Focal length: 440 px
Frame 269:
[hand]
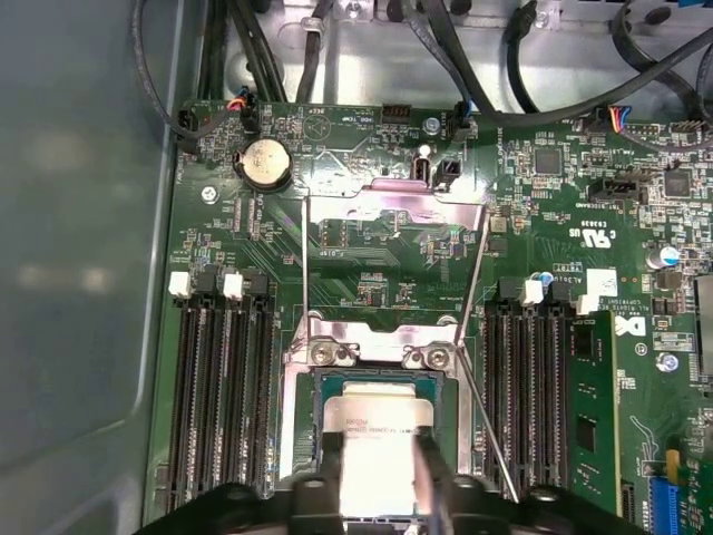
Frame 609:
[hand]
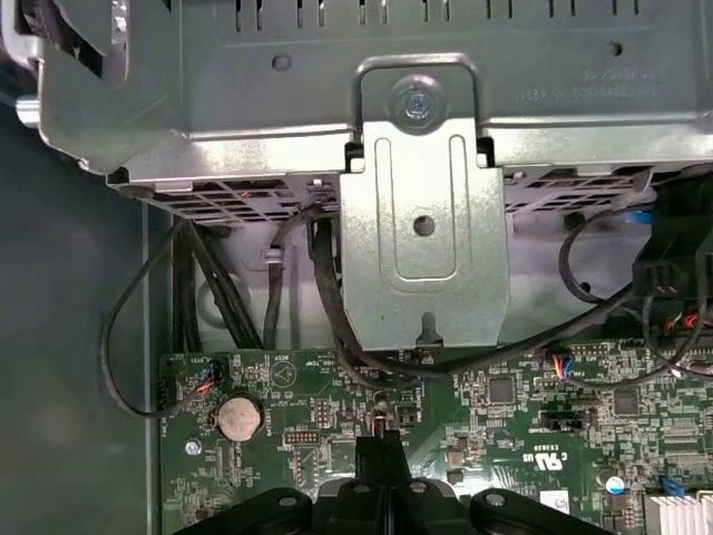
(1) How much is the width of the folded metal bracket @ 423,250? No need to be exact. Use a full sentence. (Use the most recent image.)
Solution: From the image, the width of the folded metal bracket @ 423,250 is estimated at 5 cm.
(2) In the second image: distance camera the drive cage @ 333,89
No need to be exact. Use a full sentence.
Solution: The depth of the drive cage @ 333,89 is 13 cm.
